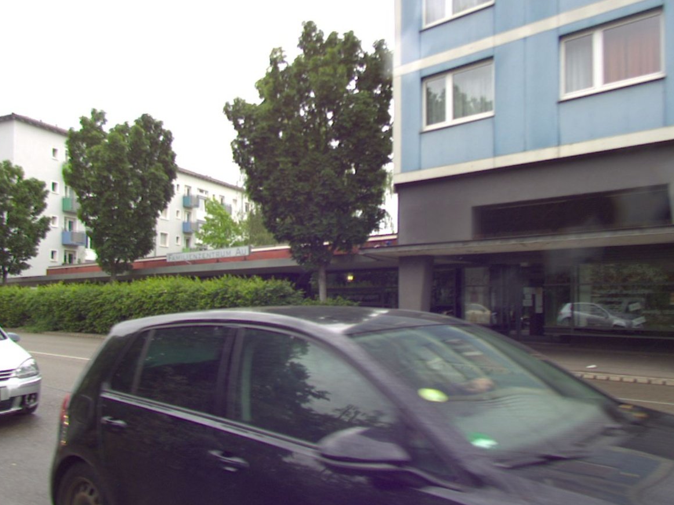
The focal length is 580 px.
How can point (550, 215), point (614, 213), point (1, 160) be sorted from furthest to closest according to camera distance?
1. point (1, 160)
2. point (550, 215)
3. point (614, 213)

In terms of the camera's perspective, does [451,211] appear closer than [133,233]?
Yes

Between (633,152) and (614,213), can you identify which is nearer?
(633,152)

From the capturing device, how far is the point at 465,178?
15180mm

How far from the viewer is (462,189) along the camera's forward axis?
15.2 meters

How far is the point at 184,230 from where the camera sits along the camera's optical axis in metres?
62.0

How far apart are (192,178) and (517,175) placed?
5355cm

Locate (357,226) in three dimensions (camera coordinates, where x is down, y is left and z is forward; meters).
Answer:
(-0.83, -0.66, 19.31)

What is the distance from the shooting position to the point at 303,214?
18.4 metres

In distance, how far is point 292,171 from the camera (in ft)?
60.8

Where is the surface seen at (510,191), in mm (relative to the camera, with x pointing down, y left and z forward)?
(-1449, -4230, 14443)

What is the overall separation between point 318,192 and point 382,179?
2.59 metres

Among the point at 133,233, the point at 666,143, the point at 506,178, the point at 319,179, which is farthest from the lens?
the point at 133,233

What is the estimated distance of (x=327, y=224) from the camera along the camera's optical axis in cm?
1794

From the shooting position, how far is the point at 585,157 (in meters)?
13.3

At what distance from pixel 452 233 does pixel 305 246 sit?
206 inches

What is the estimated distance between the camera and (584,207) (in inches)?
688

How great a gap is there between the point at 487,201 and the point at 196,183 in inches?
2133

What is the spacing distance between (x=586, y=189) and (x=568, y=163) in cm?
74

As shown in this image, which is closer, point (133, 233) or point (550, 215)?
point (550, 215)

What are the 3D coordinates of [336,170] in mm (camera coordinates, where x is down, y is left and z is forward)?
(-2419, 34, 17833)

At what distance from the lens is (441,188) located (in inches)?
616

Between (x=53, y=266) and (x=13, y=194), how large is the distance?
12500mm
